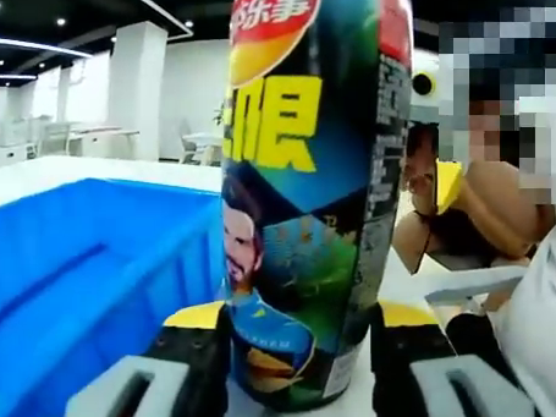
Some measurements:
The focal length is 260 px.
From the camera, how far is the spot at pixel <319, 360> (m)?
0.080 m

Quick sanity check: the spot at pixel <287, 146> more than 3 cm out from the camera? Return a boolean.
true

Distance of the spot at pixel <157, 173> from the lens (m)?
0.569 m

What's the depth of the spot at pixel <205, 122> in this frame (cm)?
433.4 cm

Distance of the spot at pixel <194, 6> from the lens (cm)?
290.0 cm

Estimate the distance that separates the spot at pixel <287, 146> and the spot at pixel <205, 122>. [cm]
471.8 cm

